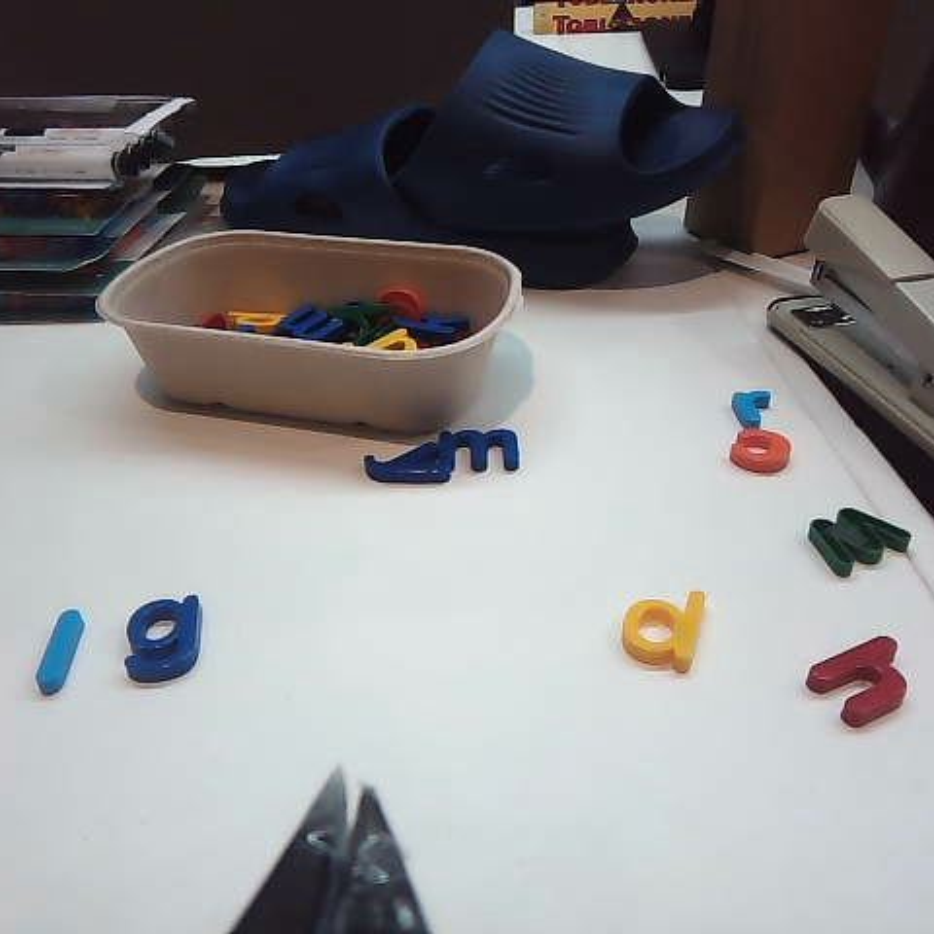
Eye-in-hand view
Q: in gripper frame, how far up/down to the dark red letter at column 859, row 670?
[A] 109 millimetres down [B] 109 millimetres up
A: [A] 109 millimetres down
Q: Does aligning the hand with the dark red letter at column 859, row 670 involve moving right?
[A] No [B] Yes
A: [B] Yes
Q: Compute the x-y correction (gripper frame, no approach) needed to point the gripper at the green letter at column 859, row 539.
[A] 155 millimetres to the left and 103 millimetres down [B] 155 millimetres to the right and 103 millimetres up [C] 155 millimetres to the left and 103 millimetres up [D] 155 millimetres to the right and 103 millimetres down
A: [D] 155 millimetres to the right and 103 millimetres down
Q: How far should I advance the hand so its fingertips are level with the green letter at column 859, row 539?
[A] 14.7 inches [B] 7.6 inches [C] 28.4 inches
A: [B] 7.6 inches
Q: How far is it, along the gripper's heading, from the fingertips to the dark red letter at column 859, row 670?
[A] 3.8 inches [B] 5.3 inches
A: [B] 5.3 inches
